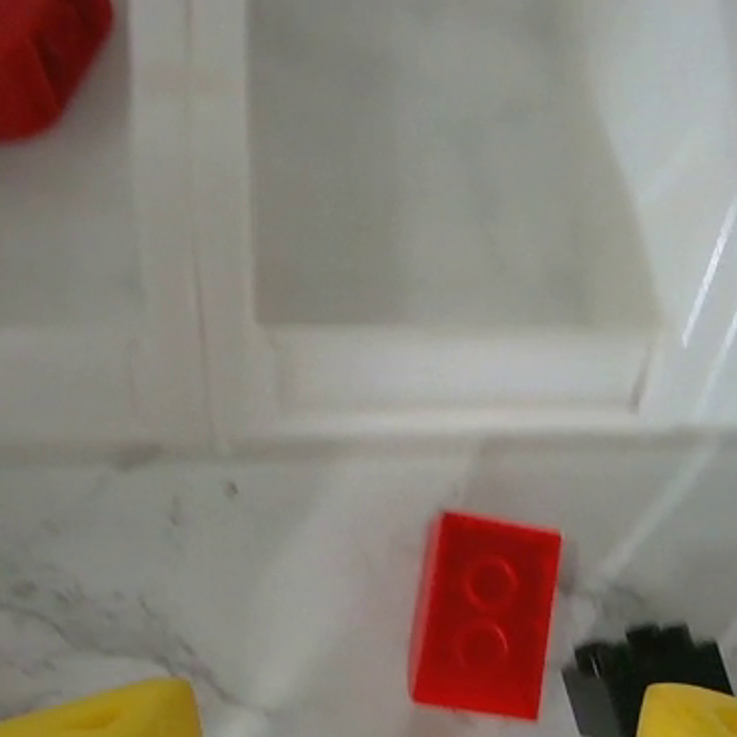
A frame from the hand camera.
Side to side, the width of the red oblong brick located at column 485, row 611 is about 3.4 cm.
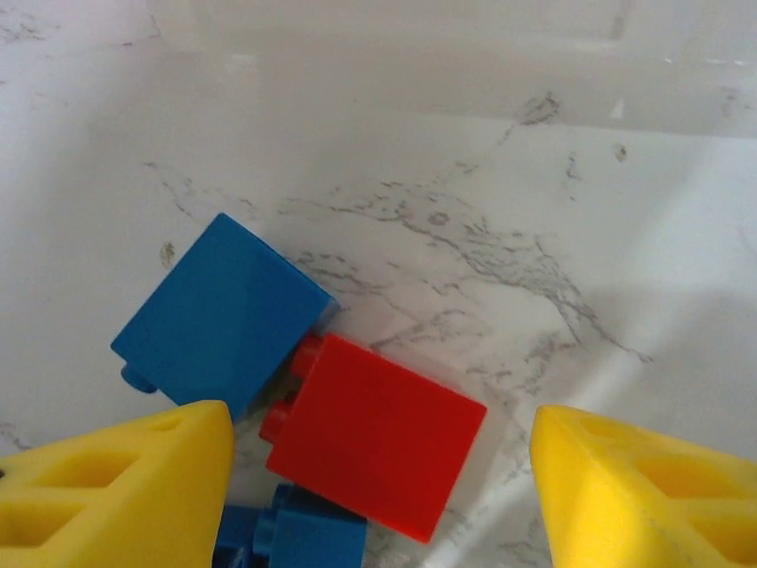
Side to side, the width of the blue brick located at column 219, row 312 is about 3.9 cm.
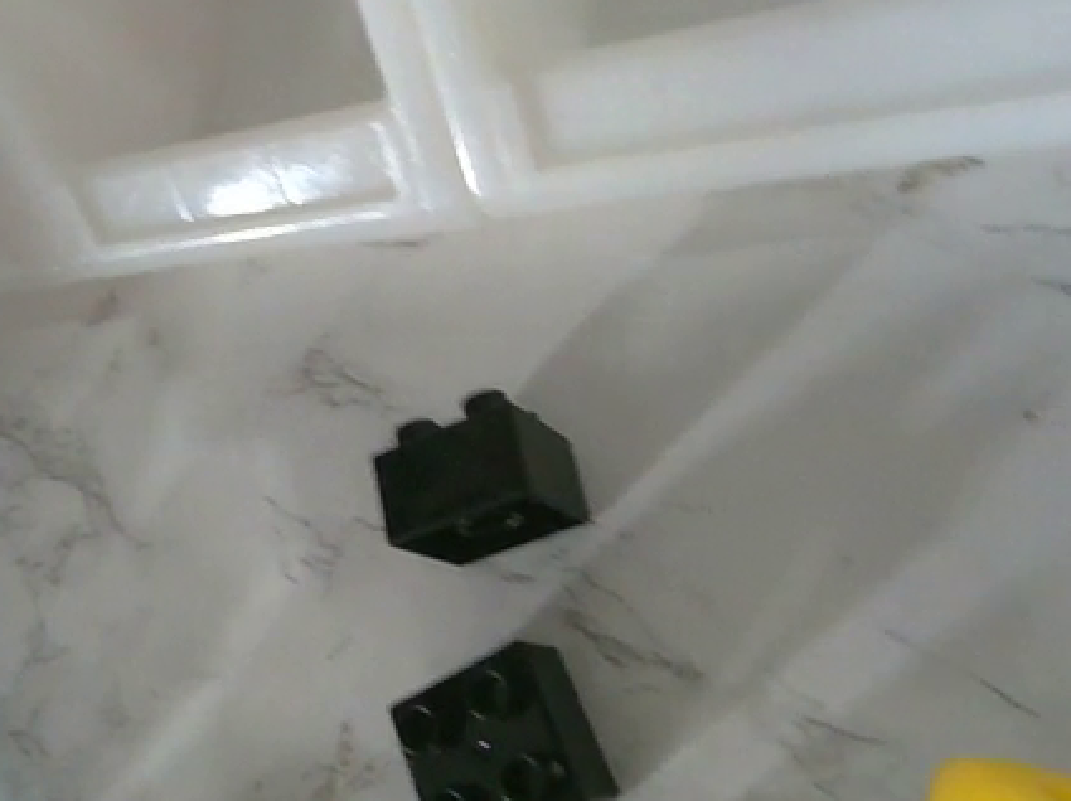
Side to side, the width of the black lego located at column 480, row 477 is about 4.1 cm.
